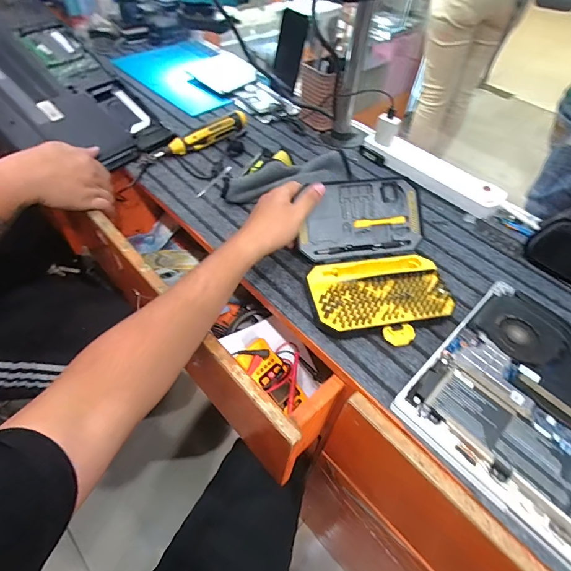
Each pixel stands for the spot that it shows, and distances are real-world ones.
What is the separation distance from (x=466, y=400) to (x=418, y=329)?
0.337ft

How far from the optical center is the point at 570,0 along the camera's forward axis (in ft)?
4.146

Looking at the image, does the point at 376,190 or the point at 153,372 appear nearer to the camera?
the point at 153,372

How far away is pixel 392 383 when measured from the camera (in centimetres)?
41.8

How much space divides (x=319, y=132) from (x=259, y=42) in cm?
67.7

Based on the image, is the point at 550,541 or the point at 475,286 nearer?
the point at 550,541

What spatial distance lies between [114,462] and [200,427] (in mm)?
243

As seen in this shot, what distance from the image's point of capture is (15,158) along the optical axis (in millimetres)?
496

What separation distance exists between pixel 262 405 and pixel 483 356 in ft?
0.853

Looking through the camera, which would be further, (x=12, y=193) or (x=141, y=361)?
(x=12, y=193)

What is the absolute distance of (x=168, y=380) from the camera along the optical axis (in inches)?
14.55

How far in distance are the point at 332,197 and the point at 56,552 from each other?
1051 millimetres

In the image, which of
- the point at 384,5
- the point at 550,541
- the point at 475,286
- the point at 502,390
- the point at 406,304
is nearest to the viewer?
the point at 550,541

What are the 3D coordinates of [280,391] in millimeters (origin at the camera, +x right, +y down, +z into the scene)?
(-8, 155, 534)

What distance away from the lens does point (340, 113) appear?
0.719 meters

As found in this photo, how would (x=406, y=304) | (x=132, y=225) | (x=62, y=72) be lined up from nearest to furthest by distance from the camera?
(x=406, y=304)
(x=62, y=72)
(x=132, y=225)

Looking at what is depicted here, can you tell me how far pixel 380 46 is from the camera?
174.7cm

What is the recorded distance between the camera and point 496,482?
0.348 meters

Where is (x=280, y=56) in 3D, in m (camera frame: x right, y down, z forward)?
(-0.010, -0.507, 0.807)

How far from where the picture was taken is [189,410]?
3.670 feet

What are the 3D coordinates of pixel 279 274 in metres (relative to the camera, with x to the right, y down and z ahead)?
(-0.008, -0.016, 0.508)

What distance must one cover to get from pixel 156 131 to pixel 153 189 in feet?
0.487

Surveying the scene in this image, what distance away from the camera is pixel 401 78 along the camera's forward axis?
185.6 centimetres
